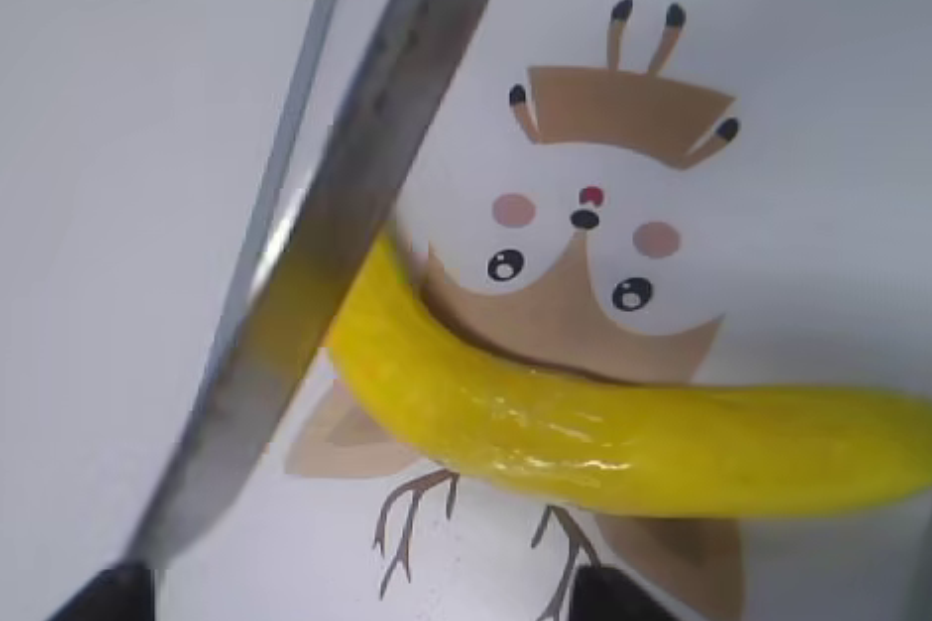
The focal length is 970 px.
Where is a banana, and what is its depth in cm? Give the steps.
Pixel: (613, 449)
Edges: (331, 328), (897, 498)
Size in pixels = √((897 - 331)² + (498 - 328)²) = 591 px
Actual size ≈ 15.0 cm
Distance from the camera = focal length · actual size / size in pixels = 970 · 15.0 / 591 = 24.6 cm
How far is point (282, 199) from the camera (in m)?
0.334
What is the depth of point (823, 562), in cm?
25.7
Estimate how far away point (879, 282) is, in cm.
26.2
